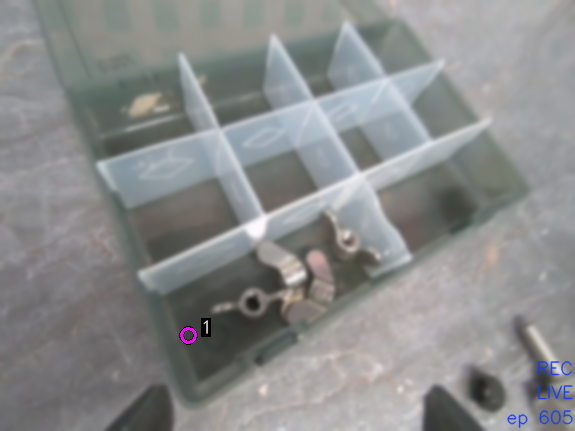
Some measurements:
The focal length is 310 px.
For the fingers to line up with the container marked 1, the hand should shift 2.6 inches left.
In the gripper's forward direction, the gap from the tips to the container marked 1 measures 3.6 inches.
